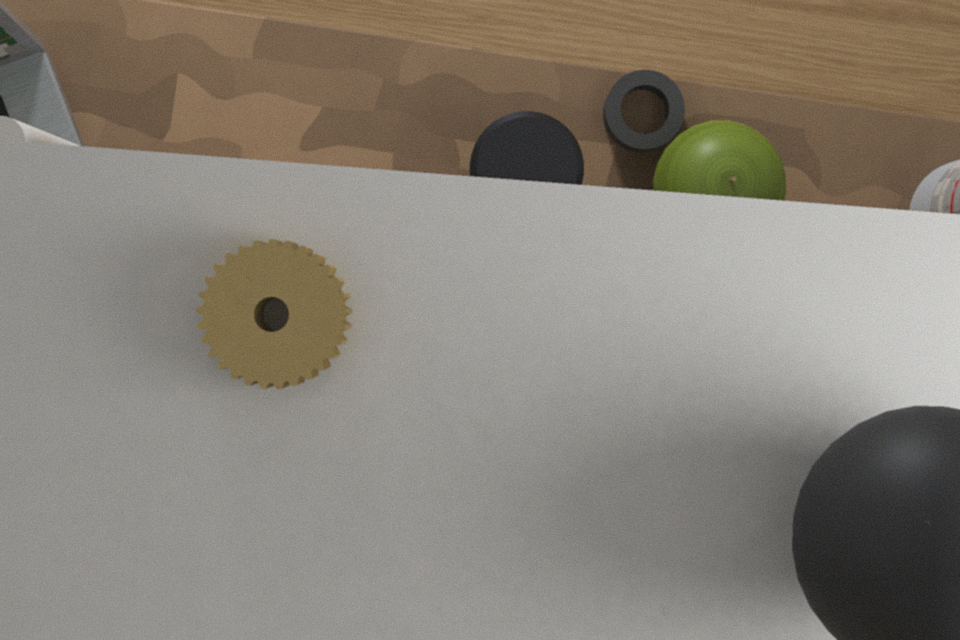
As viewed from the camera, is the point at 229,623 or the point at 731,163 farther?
the point at 731,163

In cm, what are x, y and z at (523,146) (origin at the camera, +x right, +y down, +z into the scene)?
(2.5, -9.9, 73.4)

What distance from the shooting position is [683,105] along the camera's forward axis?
0.836 metres

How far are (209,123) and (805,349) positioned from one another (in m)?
0.593

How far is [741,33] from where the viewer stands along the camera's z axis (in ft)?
5.807

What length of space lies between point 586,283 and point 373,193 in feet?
0.205

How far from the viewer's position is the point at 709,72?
5.809 ft

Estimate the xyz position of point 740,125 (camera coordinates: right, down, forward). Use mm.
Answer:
(162, -121, 799)

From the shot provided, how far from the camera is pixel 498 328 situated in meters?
0.346

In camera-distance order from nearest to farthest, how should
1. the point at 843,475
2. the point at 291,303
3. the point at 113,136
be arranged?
the point at 843,475 → the point at 291,303 → the point at 113,136

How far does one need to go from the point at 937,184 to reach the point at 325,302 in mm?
589

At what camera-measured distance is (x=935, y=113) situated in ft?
5.806

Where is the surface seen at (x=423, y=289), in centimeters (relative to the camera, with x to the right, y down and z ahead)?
(-1.5, -0.8, 34.6)

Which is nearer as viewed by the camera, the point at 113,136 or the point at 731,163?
the point at 731,163

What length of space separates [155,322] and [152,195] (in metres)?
0.034

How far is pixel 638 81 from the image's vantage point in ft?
2.742

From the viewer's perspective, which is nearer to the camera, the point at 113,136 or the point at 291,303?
the point at 291,303

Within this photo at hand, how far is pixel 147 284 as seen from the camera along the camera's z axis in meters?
0.347

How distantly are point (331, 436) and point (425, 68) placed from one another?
54.6 cm

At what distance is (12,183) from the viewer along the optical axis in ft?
1.138

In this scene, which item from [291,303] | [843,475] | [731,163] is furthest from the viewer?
[731,163]

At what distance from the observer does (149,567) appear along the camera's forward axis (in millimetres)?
347

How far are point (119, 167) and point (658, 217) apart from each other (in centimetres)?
14.6
